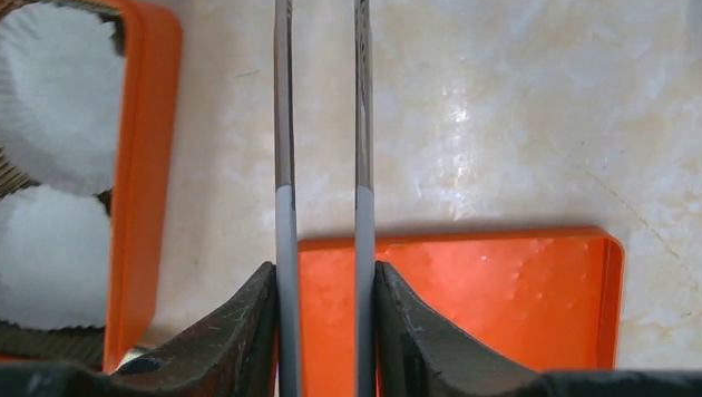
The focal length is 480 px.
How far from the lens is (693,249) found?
295 mm

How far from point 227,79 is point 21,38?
0.10 metres

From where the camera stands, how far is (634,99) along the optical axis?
0.27 m

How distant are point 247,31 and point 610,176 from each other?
0.22m

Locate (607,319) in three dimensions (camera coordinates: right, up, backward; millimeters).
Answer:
(161, -76, -301)

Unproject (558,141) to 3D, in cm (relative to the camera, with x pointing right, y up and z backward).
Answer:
(11.8, 3.3, -27.5)

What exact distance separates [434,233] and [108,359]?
193 mm

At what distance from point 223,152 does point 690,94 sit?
0.26 meters

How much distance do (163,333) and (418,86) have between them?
223 mm

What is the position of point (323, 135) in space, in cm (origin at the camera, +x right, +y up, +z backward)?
(-1.6, 3.6, -27.4)

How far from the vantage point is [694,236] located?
0.960 ft

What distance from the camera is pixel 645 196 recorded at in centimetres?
28.5

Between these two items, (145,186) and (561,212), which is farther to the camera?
(561,212)

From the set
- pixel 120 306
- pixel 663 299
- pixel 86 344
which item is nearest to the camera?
pixel 120 306

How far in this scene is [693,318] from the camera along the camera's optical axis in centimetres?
30.9

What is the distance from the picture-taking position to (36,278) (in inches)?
11.25

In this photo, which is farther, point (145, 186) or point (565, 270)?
point (565, 270)

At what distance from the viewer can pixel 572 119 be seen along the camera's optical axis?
0.27 m

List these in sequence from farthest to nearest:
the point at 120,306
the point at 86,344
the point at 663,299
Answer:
1. the point at 663,299
2. the point at 86,344
3. the point at 120,306

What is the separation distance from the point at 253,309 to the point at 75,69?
0.683ft

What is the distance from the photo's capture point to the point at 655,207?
28.7 cm

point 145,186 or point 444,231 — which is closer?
point 145,186

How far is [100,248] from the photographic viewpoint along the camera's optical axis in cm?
27.2
